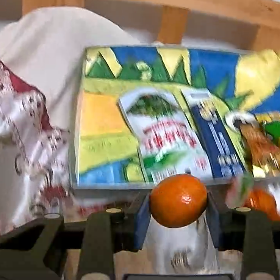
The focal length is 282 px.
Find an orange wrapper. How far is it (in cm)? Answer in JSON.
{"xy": [263, 150], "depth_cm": 36.8}
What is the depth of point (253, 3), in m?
0.478
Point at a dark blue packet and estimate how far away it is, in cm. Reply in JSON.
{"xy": [214, 132], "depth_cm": 37.3}
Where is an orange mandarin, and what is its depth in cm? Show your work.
Position in the image: (178, 201)
Edges: (175, 175), (181, 227)
Apparent size = sqrt((181 - 175)^2 + (227 - 175)^2) = 52 px
True size ≈ 2.7 cm
Distance = focal length * true size / apparent size = 282 * 2.7 / 52 = 14.6 cm
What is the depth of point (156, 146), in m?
0.337
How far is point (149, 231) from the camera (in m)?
0.271
